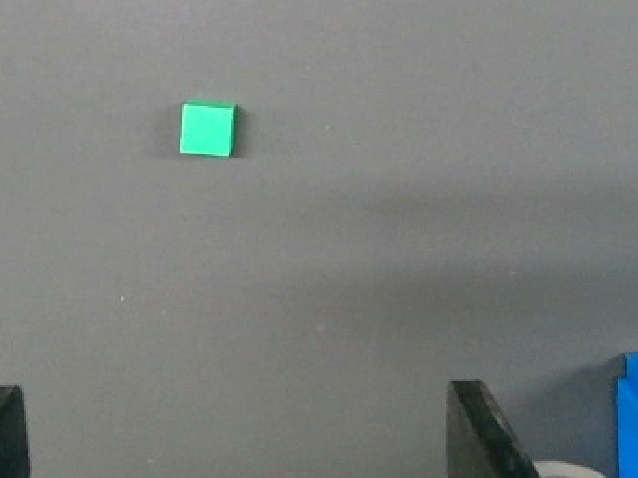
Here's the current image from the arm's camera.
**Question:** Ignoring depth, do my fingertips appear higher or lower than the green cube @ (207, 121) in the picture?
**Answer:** lower

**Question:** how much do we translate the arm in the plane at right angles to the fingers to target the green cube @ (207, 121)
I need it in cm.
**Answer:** 4.6 to the left / 5.7 up

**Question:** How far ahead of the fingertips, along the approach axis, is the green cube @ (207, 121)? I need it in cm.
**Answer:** 36.0

